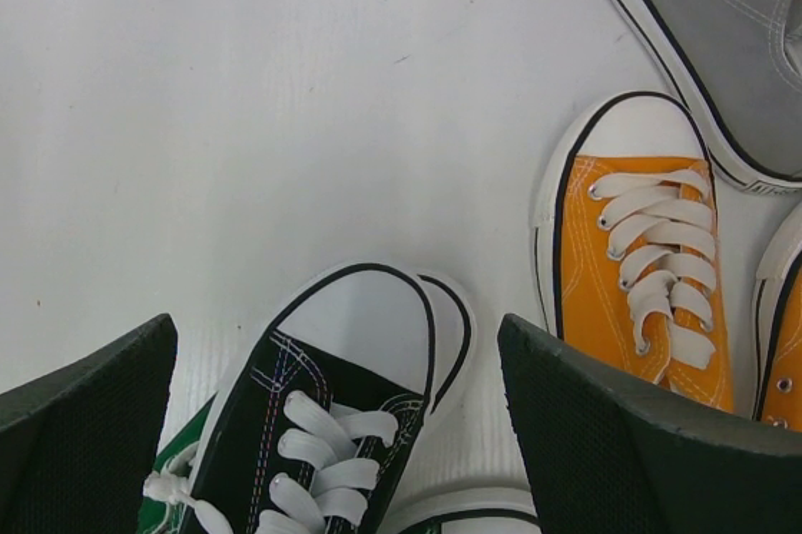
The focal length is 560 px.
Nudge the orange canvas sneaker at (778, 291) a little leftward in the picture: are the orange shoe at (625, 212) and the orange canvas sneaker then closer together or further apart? closer together
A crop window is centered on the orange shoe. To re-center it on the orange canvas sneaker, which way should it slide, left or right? right
